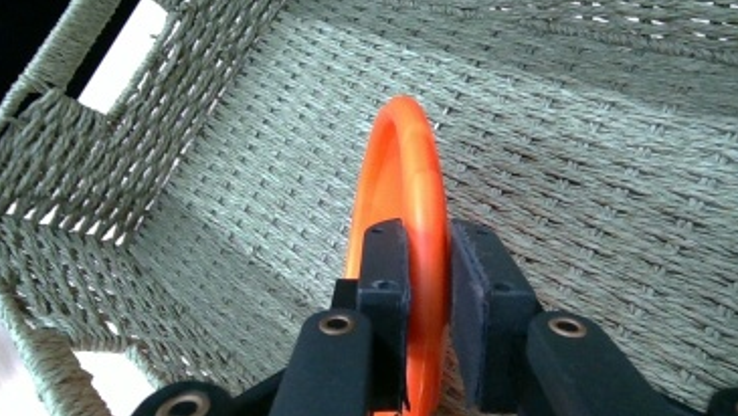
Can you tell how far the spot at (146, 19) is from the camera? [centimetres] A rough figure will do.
48 cm.

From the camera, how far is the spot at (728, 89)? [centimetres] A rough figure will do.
19 cm.

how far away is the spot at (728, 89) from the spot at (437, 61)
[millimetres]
144 mm.

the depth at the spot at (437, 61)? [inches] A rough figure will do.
10 in.

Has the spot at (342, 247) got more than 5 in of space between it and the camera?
Yes.

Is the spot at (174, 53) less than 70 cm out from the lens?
Yes.

